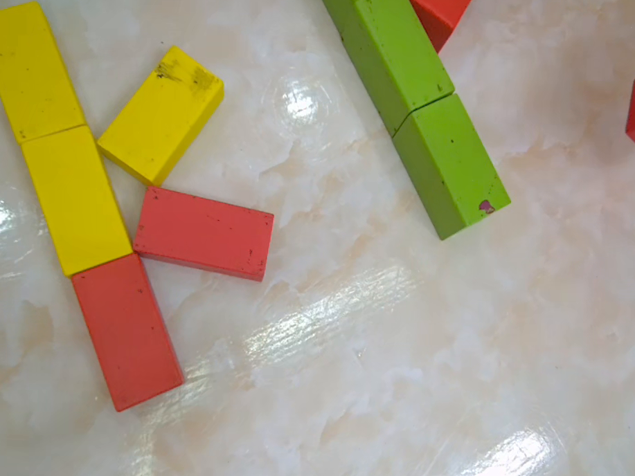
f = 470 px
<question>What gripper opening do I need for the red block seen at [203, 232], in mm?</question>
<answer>31</answer>
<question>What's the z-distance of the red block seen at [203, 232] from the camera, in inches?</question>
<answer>8.5</answer>
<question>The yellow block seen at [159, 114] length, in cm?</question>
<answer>6.0</answer>
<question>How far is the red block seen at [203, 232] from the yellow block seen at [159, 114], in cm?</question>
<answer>5.7</answer>
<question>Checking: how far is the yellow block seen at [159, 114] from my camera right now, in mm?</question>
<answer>220</answer>
